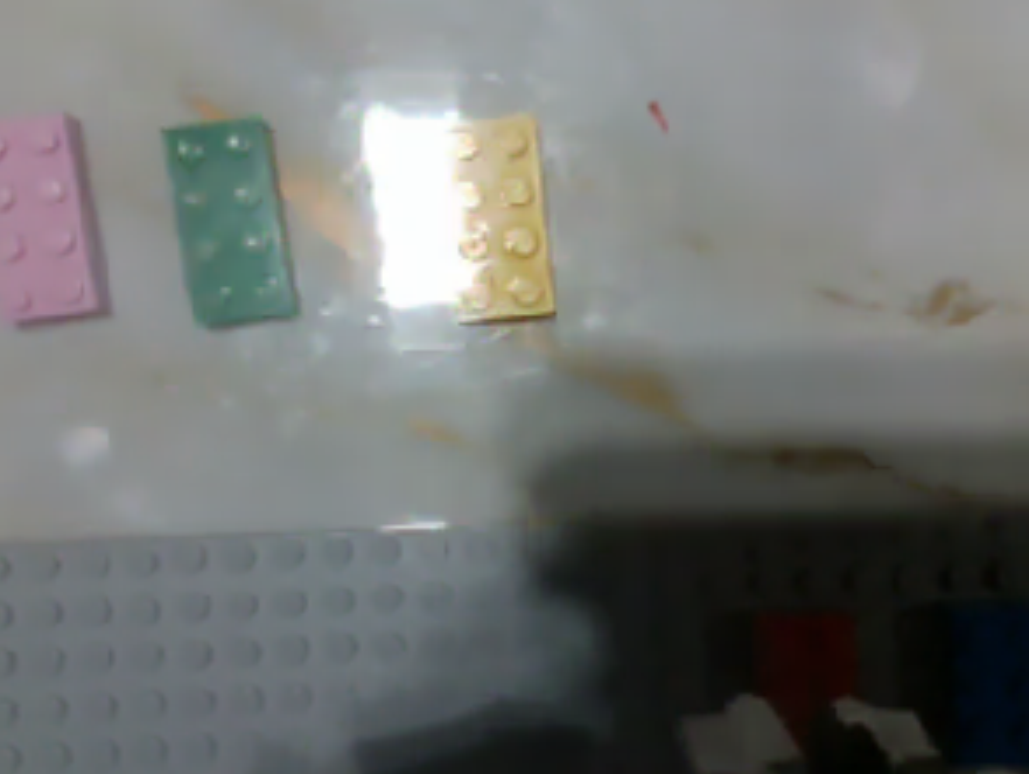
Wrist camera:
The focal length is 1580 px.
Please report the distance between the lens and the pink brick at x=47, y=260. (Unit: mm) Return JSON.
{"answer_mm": 253}

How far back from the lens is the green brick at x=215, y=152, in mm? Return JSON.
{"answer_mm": 253}

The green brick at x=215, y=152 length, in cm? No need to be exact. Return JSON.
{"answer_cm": 3}

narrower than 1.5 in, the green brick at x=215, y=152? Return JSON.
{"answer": true}

